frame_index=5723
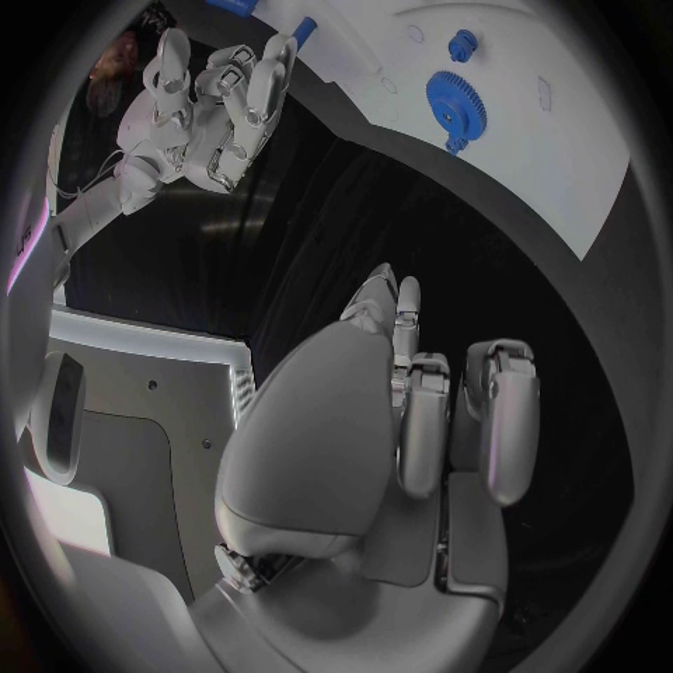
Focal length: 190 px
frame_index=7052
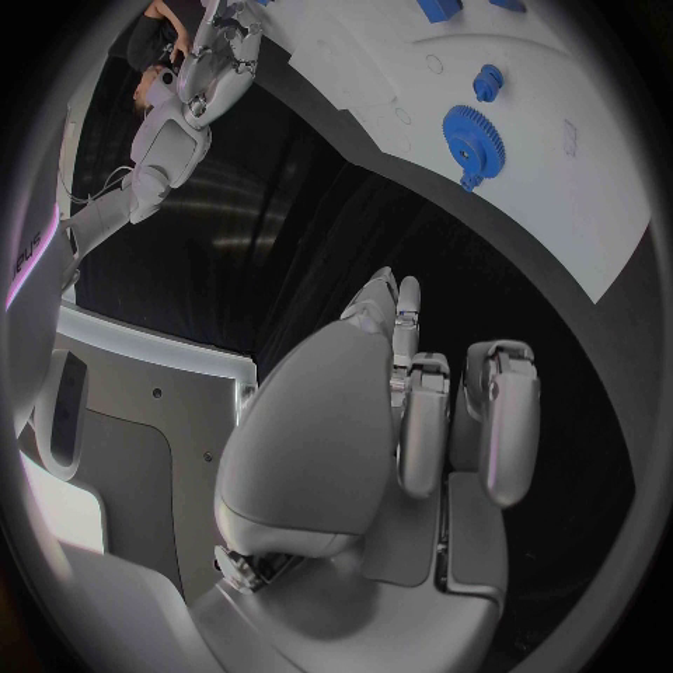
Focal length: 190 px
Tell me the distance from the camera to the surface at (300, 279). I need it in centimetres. 104.2 cm.
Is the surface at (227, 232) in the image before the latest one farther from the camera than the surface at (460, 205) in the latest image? Yep.
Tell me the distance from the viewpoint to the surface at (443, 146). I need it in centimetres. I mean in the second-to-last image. 18.0 cm.
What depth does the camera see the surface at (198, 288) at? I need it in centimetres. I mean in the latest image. 103.6 cm.
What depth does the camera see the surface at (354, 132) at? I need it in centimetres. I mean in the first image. 36.5 cm.
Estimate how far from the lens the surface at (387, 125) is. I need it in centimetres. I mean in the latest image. 21.0 cm.
